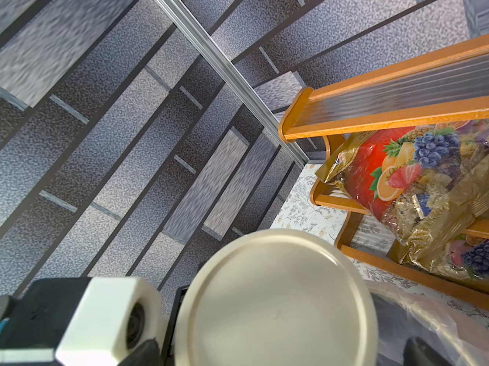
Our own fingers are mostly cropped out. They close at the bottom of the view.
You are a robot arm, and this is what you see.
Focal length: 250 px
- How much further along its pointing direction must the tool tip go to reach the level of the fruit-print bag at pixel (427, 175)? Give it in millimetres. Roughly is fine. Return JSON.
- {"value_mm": 242}
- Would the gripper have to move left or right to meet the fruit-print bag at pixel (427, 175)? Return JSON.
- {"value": "right"}
